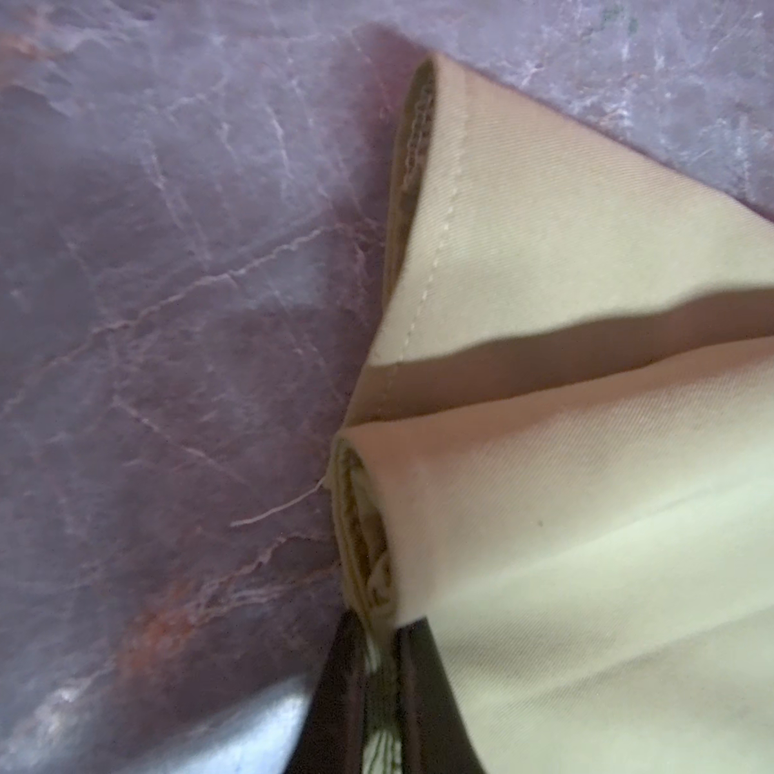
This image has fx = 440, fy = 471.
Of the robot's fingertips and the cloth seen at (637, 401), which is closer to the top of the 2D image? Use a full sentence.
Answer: The cloth seen at (637, 401) is nearer the top of the 2D image than the robot's fingertips.
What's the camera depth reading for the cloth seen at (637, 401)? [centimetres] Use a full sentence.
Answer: The estimated depth of the cloth from the camera is 8.7 centimeters.
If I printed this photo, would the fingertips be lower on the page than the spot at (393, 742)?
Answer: No.
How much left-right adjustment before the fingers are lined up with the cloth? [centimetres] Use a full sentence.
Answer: Measured sideways from the fingers, the position of the cloth is 5.2 centimeters to the right.
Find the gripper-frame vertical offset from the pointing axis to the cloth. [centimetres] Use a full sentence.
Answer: In the tool frame, the up-or-down offset from the tool line to the cloth is 4.6 centimeters up.
